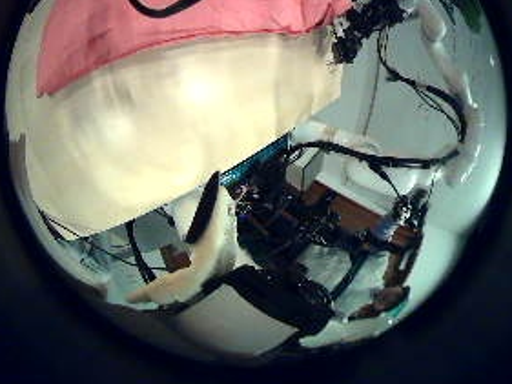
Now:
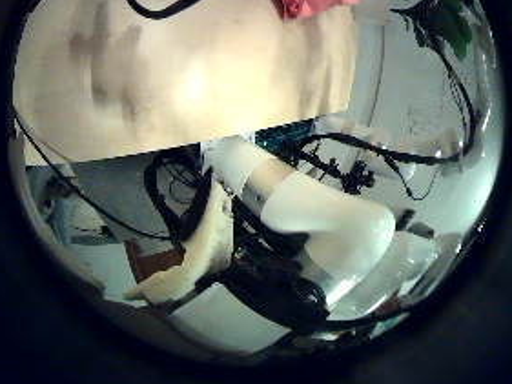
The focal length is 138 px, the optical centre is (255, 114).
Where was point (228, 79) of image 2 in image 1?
[142, 171]
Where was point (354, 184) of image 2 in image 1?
[314, 223]
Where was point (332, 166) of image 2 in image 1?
[296, 198]
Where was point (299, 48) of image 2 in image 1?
[218, 89]
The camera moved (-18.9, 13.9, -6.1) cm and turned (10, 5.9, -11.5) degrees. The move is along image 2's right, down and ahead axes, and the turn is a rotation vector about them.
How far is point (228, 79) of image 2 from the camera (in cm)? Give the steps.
In image 1: (142, 171)
Lens distortion: too large to triangulate
Depth ≈ 20.5 cm
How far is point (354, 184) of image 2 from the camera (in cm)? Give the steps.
In image 1: (314, 223)
Lens distortion: too large to triangulate
Depth ≈ 27.0 cm
